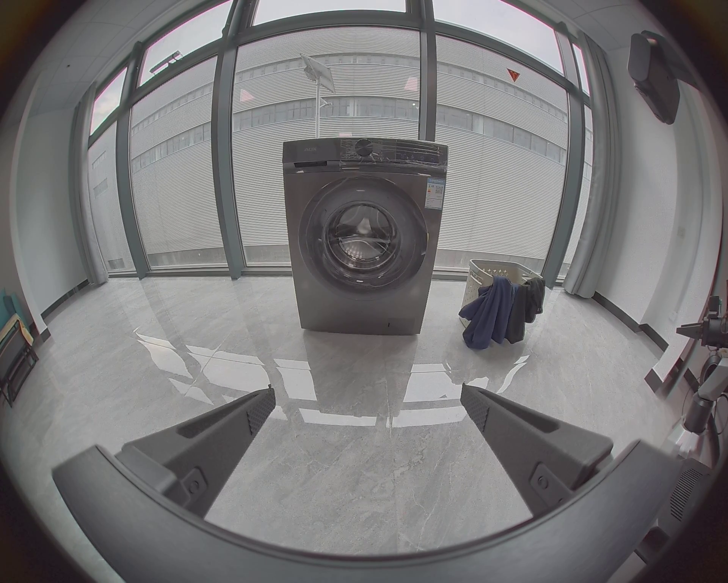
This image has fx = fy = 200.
viewer distance to point (x=418, y=124) - 1.083 m
foreground pick, point (x=416, y=194) vs point (x=386, y=249) - point (x=416, y=194)
proximity winner point (x=293, y=148) vs point (x=270, y=182) - point (x=293, y=148)
point (x=459, y=383) z-depth - 0.703 m
camera-to-point (x=353, y=157) distance - 0.591 m
